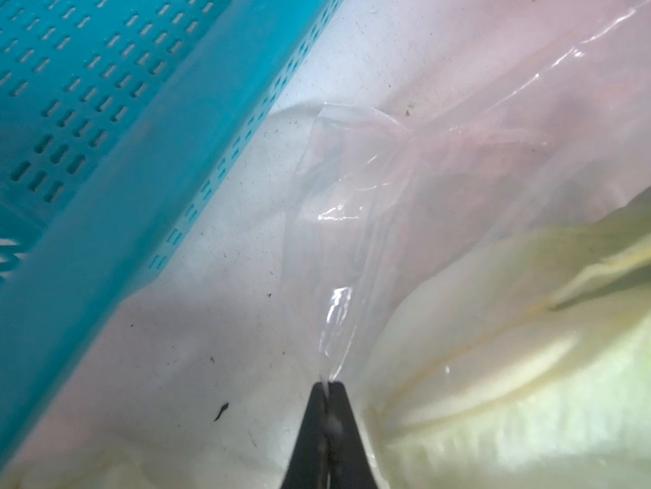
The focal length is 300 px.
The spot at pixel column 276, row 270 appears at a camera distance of 14.6 cm.
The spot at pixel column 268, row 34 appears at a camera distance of 10.0 cm.
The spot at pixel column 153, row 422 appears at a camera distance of 13.0 cm.
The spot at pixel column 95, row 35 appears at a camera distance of 15.5 cm.
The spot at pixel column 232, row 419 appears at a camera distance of 13.5 cm.
